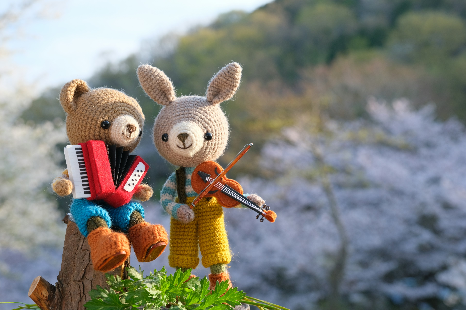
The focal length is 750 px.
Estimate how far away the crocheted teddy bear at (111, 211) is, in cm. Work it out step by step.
Endpoints: (78, 79), (115, 268)
Actual size ≈ 16.6 cm
Apparent size = √((115 − 78)² + (268 − 79)²) = 193 px
Depth = focal length × actual size ÷ apparent size = 750 × 16.6 ÷ 193 = 64.5 cm
